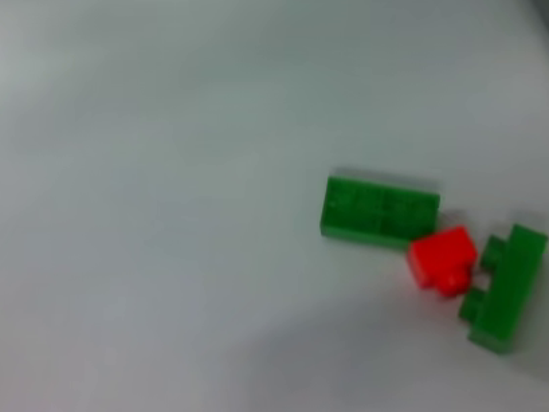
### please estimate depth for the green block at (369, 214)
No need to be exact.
Roughly 23 centimetres

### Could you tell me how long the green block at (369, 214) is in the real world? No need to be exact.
Roughly 3 centimetres

